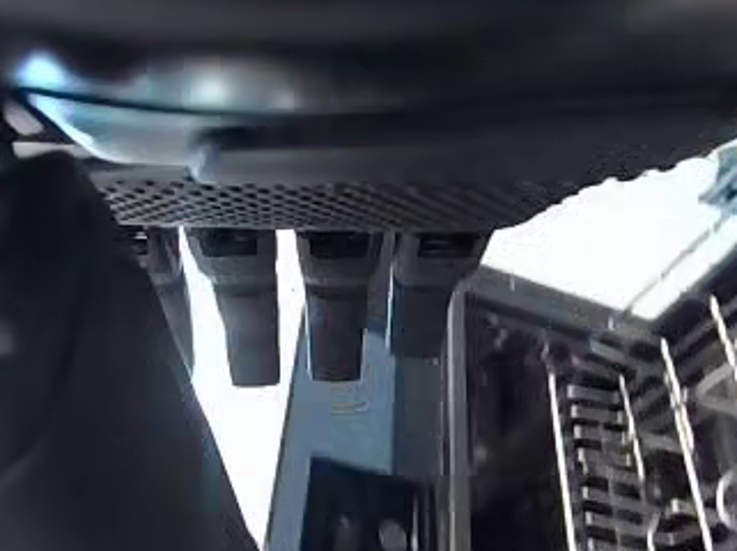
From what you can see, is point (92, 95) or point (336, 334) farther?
point (336, 334)

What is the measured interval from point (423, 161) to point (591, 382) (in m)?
0.500

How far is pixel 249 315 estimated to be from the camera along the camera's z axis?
161 millimetres

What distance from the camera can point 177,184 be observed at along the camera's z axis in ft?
0.282

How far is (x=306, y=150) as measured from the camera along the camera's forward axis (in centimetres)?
6.6

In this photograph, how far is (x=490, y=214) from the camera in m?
0.095

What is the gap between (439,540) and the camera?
366mm

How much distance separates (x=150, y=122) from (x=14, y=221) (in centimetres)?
1.5

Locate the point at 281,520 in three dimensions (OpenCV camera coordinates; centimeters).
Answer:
(-4.4, 12.3, 33.8)

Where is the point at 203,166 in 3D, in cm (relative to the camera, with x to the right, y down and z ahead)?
(-1.6, -1.1, 6.8)

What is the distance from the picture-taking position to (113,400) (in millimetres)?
65

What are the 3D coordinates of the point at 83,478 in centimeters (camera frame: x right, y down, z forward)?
(-2.6, 1.9, 6.1)

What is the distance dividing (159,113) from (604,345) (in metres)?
0.537

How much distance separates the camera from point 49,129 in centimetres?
6.3

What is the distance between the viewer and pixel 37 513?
0.189ft

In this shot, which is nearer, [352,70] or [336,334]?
[352,70]

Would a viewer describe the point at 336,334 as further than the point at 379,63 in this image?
Yes

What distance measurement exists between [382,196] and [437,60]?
0.031 m

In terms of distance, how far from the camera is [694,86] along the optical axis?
63 mm

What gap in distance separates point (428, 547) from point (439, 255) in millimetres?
273

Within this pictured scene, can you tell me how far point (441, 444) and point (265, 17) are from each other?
1.227 ft
